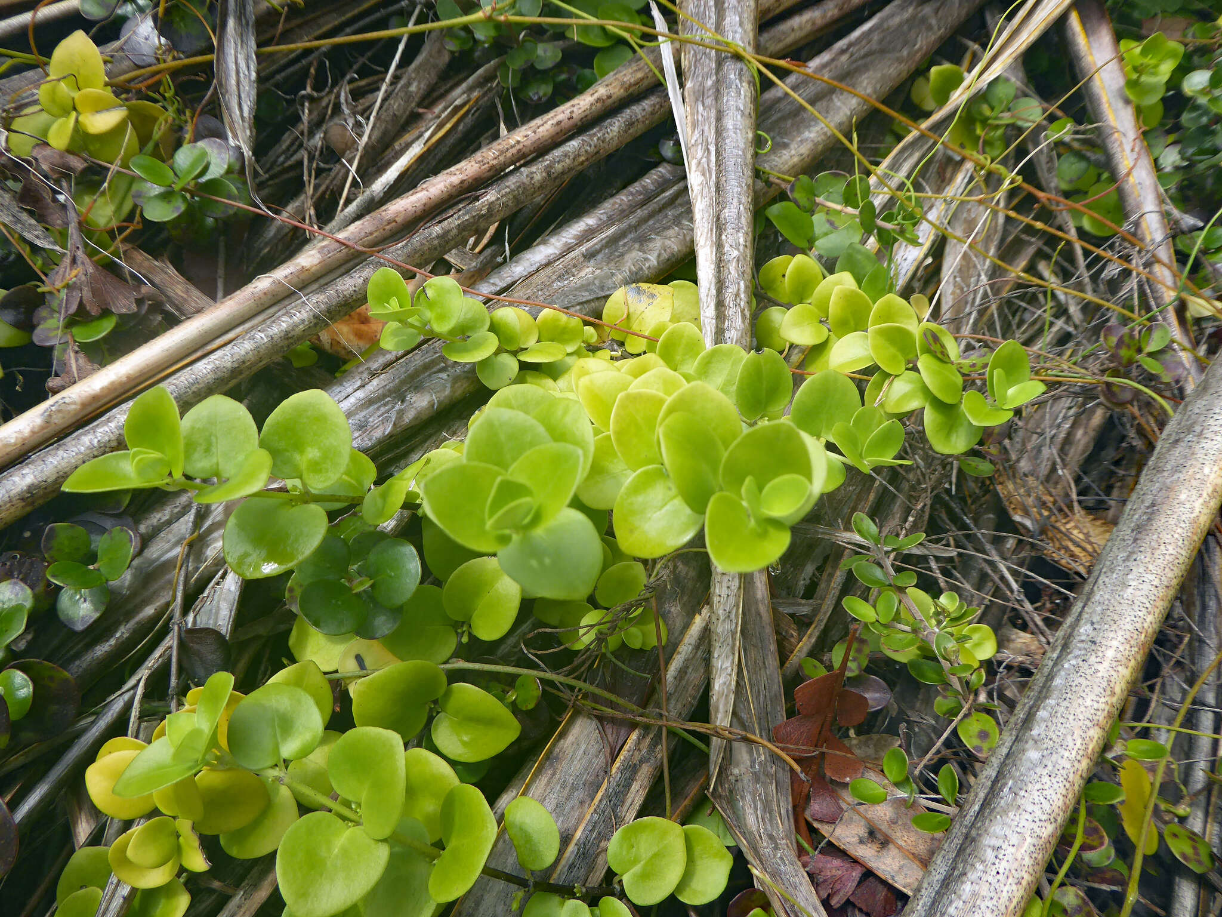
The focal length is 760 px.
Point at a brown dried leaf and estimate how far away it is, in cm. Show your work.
Location: (882, 836)
Edges: (831, 787), (924, 871)
Size in pixels = sqrt((924 - 831)^2 + (871 - 787)^2) = 125 px
True size: about 4.7 cm
Depth = focal length * true size / size in pixels = 760 * 4.7 / 125 = 28.6 cm
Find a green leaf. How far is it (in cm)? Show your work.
Location: (461, 843)
Edges: (449, 899), (473, 786)
Size in pixels = sqrt((473 - 449)^2 + (899 - 786)^2) = 116 px
True size: about 3.4 cm
Depth = focal length * true size / size in pixels = 760 * 3.4 / 116 = 22.3 cm
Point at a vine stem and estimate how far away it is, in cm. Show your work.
Location: (434, 851)
Edges: (275, 778), (617, 895)
Size in pixels = sqrt((617 - 275)^2 + (895 - 778)^2) = 361 px
True size: about 11.3 cm
Depth = focal length * true size / size in pixels = 760 * 11.3 / 361 = 23.8 cm
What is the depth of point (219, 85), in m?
0.415
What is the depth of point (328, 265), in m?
0.365
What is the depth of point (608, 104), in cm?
43.2
